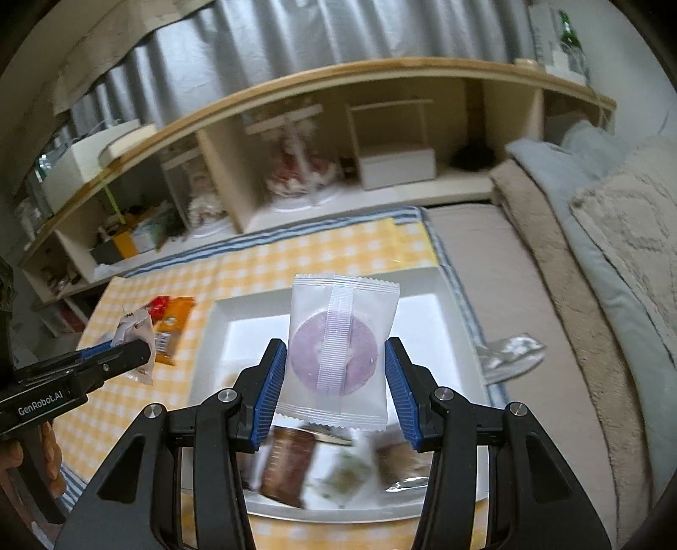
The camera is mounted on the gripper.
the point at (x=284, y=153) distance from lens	54.3 centimeters
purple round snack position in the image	(x=339, y=347)
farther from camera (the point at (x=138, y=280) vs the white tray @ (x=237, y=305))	The point at (x=138, y=280)
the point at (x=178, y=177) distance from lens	49.5 centimeters
